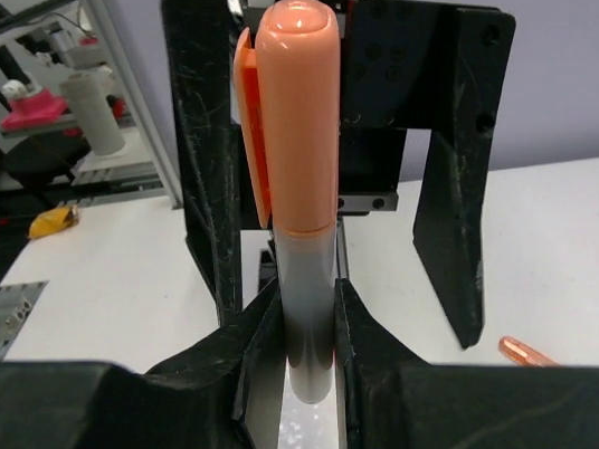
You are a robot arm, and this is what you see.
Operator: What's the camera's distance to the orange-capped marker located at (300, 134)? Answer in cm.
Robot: 7.9 cm.
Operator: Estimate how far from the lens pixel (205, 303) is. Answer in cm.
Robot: About 67.4 cm.
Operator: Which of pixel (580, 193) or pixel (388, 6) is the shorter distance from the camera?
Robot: Pixel (388, 6), I think.
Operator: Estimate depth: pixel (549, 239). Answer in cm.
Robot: Around 64.8 cm.
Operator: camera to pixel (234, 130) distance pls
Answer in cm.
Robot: I'd say 15.6 cm.
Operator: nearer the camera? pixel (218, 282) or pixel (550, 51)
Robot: Pixel (218, 282) is closer to the camera.
